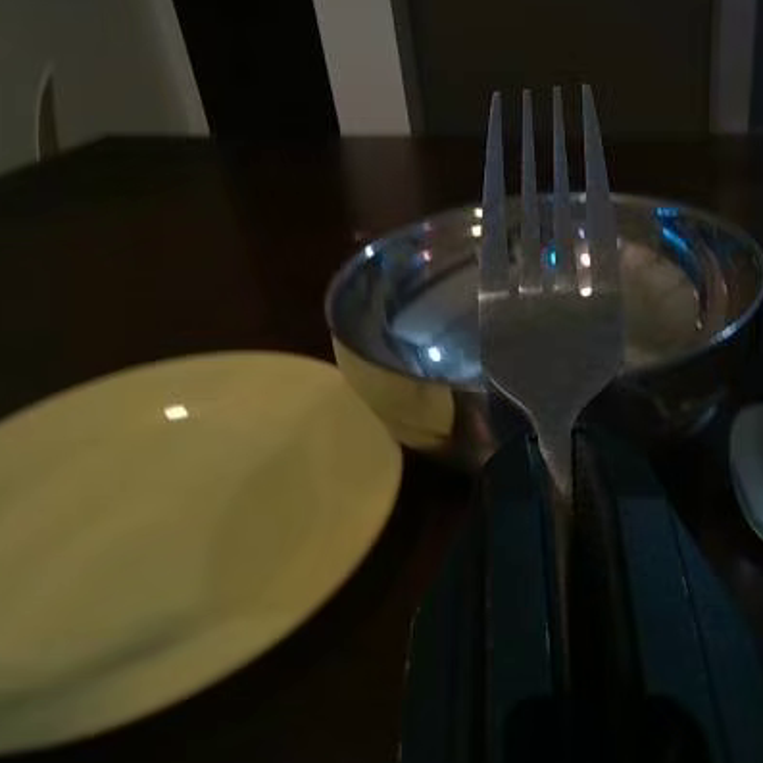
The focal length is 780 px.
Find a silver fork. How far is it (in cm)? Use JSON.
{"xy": [550, 304], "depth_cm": 12.6}
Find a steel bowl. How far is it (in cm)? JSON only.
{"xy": [400, 298], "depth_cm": 31.5}
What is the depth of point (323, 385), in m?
0.340
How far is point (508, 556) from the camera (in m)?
0.075
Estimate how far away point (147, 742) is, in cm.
21.0
